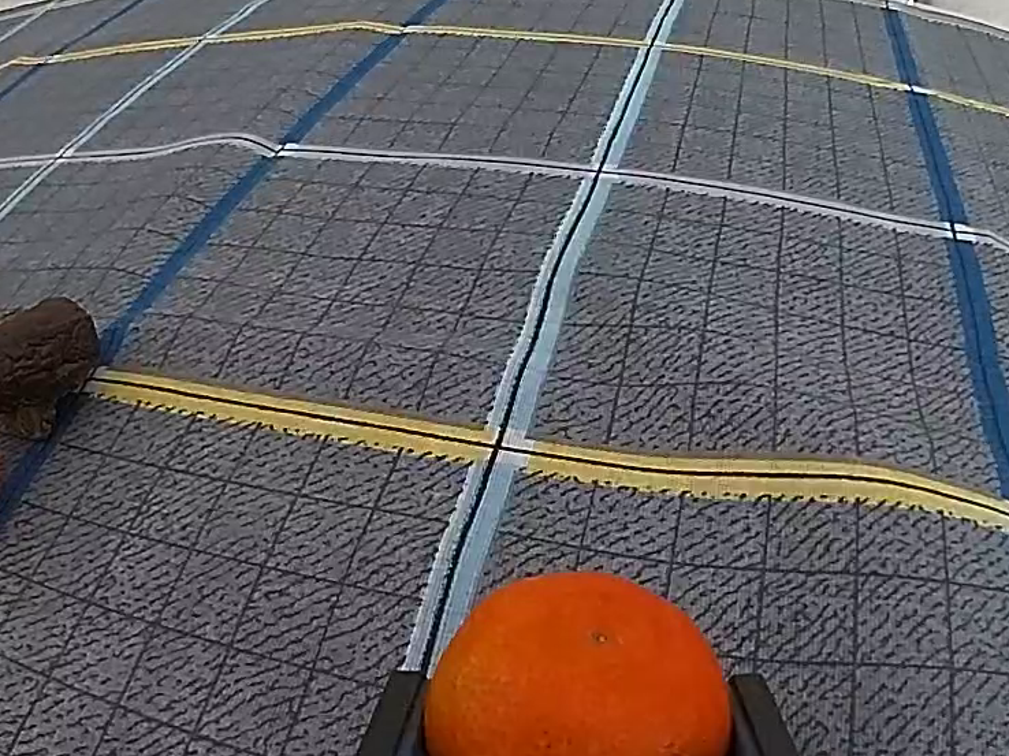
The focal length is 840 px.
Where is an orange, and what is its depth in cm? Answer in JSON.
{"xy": [577, 733], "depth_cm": 9.5}
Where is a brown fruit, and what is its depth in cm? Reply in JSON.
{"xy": [21, 373], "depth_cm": 14.8}
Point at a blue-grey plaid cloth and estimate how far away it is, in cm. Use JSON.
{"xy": [855, 405], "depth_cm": 16.9}
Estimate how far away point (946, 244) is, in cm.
21.0
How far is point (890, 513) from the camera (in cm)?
15.0
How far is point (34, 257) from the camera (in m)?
0.210
